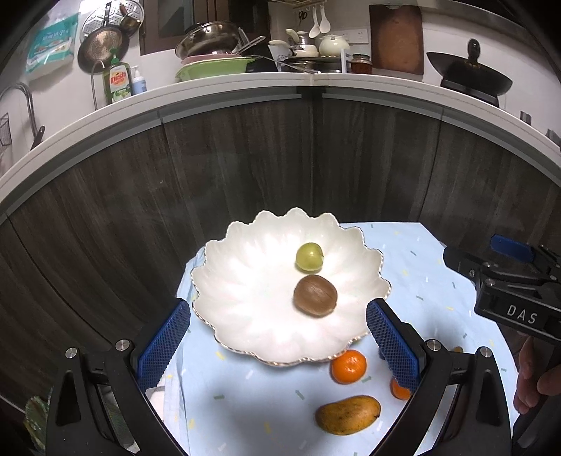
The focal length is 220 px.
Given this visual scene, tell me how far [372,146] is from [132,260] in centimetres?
65.9

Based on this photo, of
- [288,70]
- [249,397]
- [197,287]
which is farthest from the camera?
[288,70]

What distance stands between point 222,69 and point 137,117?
1.555 feet

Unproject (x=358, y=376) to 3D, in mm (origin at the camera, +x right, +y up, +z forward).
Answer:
(98, -167, 210)

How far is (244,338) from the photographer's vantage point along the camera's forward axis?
26.0 cm

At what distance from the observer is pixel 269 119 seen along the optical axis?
50.1 centimetres

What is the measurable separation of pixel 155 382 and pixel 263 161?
561 mm

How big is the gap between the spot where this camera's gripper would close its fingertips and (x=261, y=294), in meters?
0.218

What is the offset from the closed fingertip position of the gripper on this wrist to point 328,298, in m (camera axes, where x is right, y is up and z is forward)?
(0.068, -0.046, 0.148)

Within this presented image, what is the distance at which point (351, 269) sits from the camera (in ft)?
1.135

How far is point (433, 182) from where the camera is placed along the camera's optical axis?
41.0 centimetres

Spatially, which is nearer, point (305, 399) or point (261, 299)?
point (305, 399)

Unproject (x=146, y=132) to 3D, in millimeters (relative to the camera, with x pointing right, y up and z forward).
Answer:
(-251, 203, 322)

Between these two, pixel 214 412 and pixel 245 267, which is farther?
pixel 245 267

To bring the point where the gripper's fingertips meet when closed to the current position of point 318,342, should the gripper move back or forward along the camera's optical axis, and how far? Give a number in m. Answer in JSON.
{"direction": "forward", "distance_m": 0.133}

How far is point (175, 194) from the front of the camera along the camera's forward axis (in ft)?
1.405

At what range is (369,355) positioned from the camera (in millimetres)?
248

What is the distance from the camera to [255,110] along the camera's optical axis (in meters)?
0.460

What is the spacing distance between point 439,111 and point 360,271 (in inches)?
15.57

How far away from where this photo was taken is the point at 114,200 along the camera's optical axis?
334 millimetres

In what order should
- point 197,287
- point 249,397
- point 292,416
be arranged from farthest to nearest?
point 197,287 → point 249,397 → point 292,416

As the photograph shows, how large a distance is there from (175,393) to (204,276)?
0.596 ft

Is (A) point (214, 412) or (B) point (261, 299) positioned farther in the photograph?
(B) point (261, 299)

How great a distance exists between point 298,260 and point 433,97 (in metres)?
0.445

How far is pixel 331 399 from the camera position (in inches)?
8.22

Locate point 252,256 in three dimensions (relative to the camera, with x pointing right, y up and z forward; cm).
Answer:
(-4.6, -3.3, 38.6)

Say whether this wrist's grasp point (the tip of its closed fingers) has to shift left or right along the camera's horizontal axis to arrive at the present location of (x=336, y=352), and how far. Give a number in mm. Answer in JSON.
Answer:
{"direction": "right", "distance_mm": 63}
